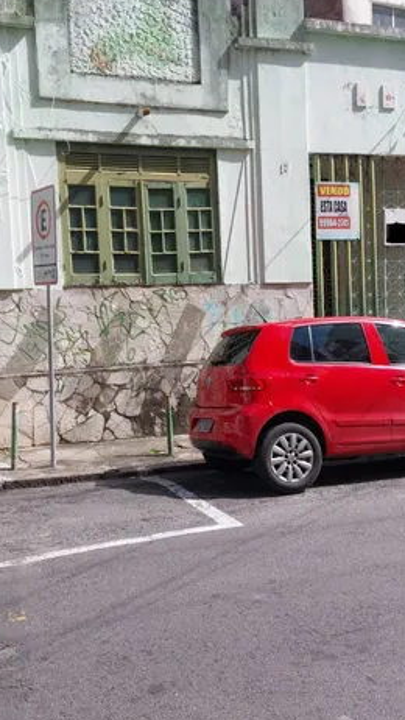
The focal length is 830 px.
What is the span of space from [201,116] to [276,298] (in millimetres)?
2929

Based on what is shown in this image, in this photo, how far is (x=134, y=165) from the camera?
1164 centimetres

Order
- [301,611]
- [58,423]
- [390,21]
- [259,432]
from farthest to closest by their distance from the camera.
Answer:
1. [390,21]
2. [58,423]
3. [259,432]
4. [301,611]

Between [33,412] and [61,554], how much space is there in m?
4.96

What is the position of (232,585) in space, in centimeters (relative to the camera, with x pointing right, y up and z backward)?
(20, -148, -550)

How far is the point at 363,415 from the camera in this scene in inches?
329

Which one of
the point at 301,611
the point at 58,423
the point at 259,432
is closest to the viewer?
the point at 301,611

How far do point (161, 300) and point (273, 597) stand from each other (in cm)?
713

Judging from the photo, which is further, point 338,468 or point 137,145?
point 137,145

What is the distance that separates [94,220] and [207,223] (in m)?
1.77

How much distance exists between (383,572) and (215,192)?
7704 millimetres

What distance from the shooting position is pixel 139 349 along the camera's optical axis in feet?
38.5

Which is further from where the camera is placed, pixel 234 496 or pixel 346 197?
pixel 346 197

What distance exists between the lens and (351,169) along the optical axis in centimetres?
1325

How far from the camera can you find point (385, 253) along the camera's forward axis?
13.7 metres

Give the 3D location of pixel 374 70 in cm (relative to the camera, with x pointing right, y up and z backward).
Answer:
(278, 466, -1316)

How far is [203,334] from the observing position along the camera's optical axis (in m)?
12.2

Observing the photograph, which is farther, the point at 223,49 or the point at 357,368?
the point at 223,49

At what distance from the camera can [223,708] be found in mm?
3862

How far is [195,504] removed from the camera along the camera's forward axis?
7914 mm

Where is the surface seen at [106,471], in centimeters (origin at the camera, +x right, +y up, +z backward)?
(-109, -127, -954)

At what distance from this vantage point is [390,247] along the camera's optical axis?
13716 mm

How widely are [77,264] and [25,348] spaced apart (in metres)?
1.37
